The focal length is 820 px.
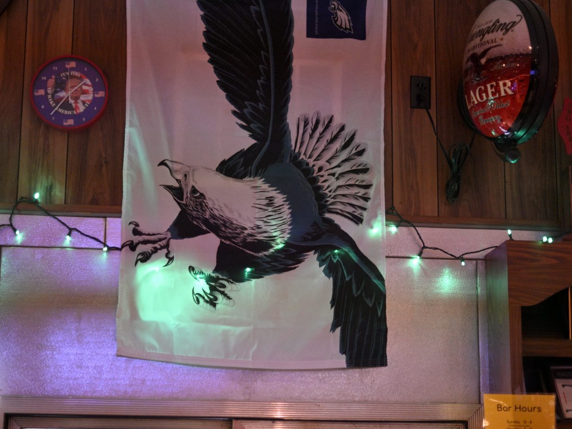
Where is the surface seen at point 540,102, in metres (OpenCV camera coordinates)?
(0.81, -0.36, 2.61)

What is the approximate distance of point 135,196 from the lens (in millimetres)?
2805

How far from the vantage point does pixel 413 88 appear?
3.05 meters

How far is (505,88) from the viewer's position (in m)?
2.65

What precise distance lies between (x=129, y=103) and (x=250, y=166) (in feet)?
1.58

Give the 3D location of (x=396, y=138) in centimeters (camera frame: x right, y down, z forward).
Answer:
(41, -28, 303)

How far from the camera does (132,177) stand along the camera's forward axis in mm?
2822

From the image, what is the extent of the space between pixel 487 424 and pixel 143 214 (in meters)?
1.31

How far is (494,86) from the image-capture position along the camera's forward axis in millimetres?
2678

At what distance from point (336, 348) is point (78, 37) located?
1448mm

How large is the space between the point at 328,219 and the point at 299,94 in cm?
46

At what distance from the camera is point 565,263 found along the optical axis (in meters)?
2.68

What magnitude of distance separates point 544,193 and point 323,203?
0.85 m

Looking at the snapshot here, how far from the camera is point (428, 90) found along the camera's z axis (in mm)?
3052

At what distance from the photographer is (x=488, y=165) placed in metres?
3.05

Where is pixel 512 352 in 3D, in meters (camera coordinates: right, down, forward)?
(0.73, 0.44, 2.65)

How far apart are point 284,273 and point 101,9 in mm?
1179

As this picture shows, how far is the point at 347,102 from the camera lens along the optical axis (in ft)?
9.67
